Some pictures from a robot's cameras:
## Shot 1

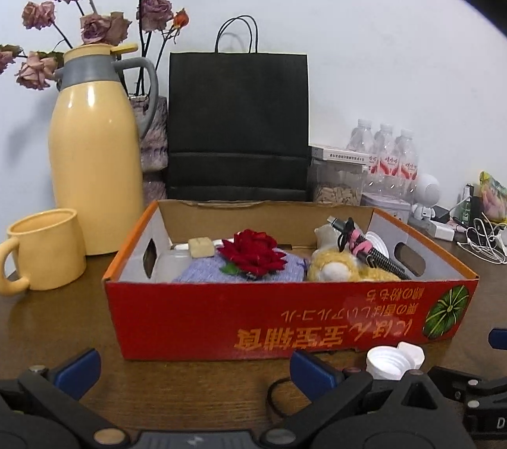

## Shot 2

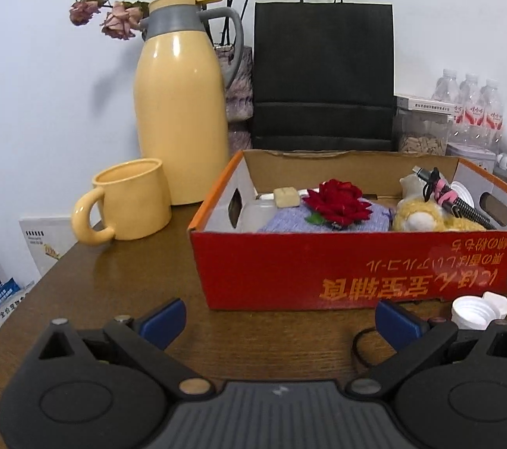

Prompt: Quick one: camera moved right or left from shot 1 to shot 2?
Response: left

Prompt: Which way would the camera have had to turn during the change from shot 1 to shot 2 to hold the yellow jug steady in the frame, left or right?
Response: right

